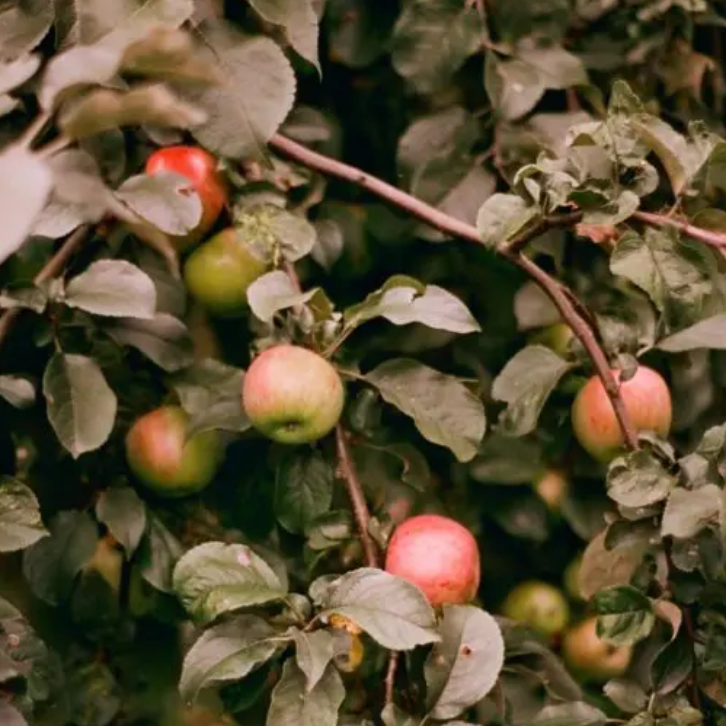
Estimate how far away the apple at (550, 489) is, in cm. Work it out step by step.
Endpoints: (551, 469), (551, 509)
Actual span ≈ 3.9 cm
Span in pixels = 509 - 469 = 40 px
Focal length ≈ 1170 px
Distance from the camera = focal length * actual span / span in pixels = 1170 * 3.9 / 40 = 114.1 cm
